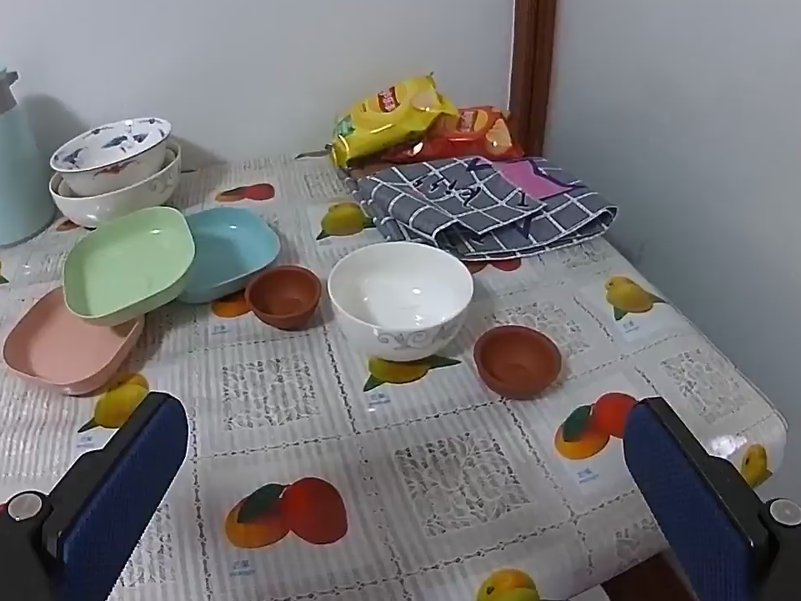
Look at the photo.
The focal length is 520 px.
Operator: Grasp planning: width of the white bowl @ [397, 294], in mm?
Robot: I'd estimate 117 mm.
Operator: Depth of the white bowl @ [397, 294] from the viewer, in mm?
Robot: Around 479 mm.
